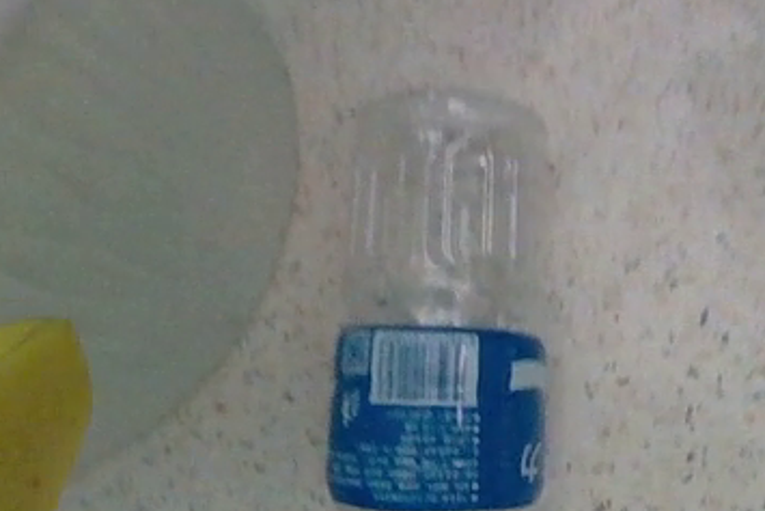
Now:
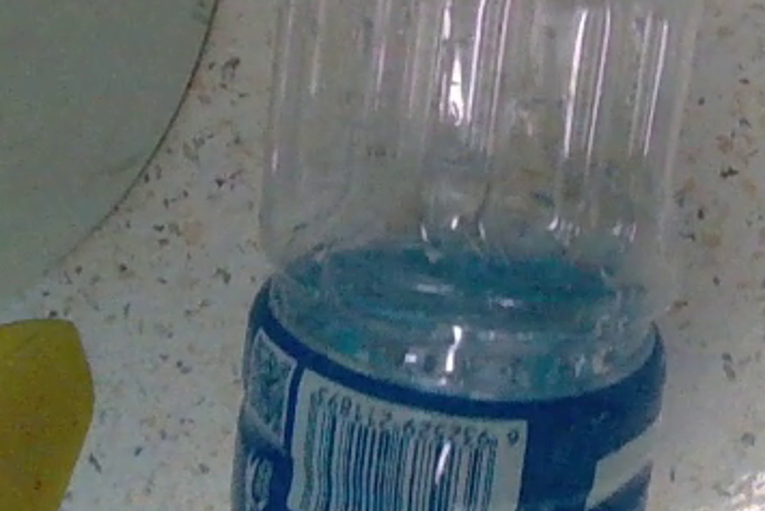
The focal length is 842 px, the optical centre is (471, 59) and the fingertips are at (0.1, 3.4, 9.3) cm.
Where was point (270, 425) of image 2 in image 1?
[359, 365]
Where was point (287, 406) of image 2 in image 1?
[368, 351]
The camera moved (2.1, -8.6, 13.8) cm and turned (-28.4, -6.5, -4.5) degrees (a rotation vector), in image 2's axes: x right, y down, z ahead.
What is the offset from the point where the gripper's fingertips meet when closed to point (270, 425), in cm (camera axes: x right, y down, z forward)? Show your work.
Match in image 1: (359, 365)
Lens distortion: small
Corrected for the turn = (359, 365) rotated by (28.4, 6.5, 4.5) degrees = (454, -72)
Shift in y = -72 - 425 = -497 px
Pixels from centre = -72 - 59 = -131 px
Depth = (focal length * move down - pixels from centre * move ahead) / shift = (842 * (-8.6) - (-131) * 13.8) / (-497) = (-7241.2 - (-1807.8)) / (-497) = -5433.4 / (-497) = 10.9 cm
Right of the camera = (x - centre x) * depth / focal length = (270 - 471) * 10.9 / 842 = -2.6 cm
Down from the camera = (y - centre y) * depth / focal length = (425 - 59) * 10.9 / 842 = 4.7 cm
Offset = (right, down, depth) - fingertips = (-2.6, 4.7, 10.9) - (0.1, 3.4, 9.3) = (-2.7, 1.3, 1.6) cm
Between the fingers? no
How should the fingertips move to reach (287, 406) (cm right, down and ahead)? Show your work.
Match in image 1: (368, 351)
Lens distortion: small
Corrected for the turn = (368, 351) rotated by (28.4, 6.5, 4.5) degrees = (463, -84)
Shift in y = -84 - 406 = -490 px
Pixels from centre = -84 - 59 = -143 px
Depth = (focal length * move down - pixels from centre * move ahead) / shift = (842 * (-8.6) - (-143) * 13.8) / (-490) = (-7241.2 - (-1973.4)) / (-490) = -5267.8 / (-490) = 10.8 cm
Right of the camera = (x - centre x) * depth / focal length = (287 - 471) * 10.8 / 842 = -2.4 cm
Down from the camera = (y - centre y) * depth / focal length = (406 - 59) * 10.8 / 842 = 4.5 cm
Offset = (right, down, depth) - fingertips = (-2.4, 4.5, 10.8) - (0.1, 3.4, 9.3) = (-2.5, 1.1, 1.5) cm
Between the fingers? maybe
